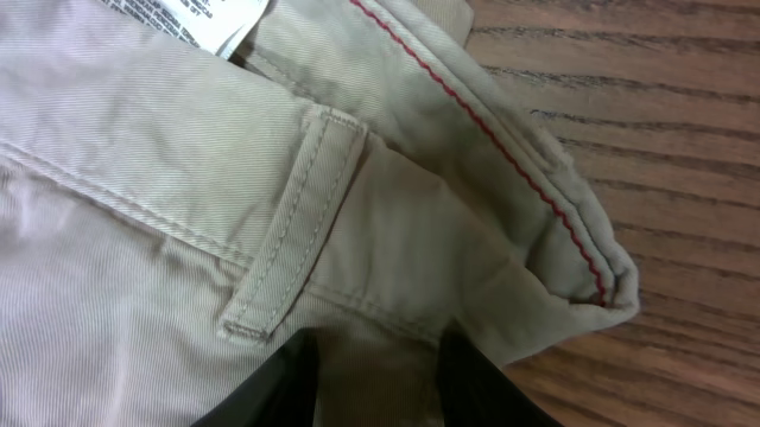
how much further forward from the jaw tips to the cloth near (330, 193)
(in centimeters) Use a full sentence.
The cloth near (330, 193) lies ahead of the gripper tips, along the gripper axis, by 1.8 centimeters.

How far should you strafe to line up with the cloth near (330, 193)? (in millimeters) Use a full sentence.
Centering the tool tip on the cloth near (330, 193) calls for a sideways translation of 11 millimeters to the left.

